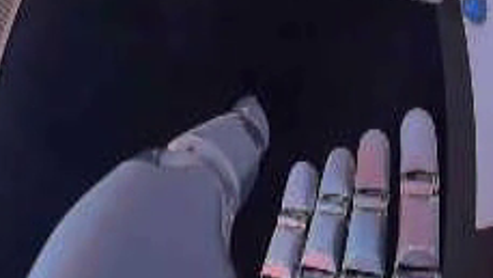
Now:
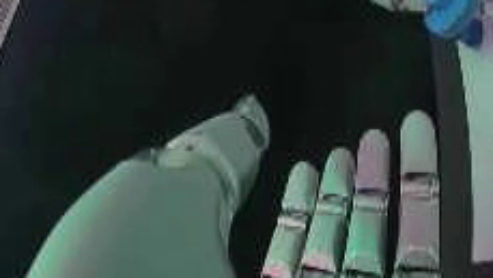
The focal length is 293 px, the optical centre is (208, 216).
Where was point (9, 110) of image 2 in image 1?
[20, 91]
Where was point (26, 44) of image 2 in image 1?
[36, 25]
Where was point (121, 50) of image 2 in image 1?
[132, 30]
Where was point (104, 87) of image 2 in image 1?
[116, 66]
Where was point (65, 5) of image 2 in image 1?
out of view
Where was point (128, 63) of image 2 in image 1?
[139, 43]
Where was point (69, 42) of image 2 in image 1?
[80, 22]
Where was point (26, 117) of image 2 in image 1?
[38, 97]
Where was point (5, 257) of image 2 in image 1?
[17, 235]
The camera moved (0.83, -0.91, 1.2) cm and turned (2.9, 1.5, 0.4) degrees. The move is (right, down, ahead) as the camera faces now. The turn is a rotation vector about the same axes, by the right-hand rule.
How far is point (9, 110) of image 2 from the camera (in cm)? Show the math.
Match in image 1: (20, 91)
Lens distortion: too large to triangulate
Depth by eye ~ 92.0 cm
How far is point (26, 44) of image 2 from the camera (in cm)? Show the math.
Match in image 1: (36, 25)
Lens distortion: too large to triangulate
Depth by eye ~ 97.7 cm
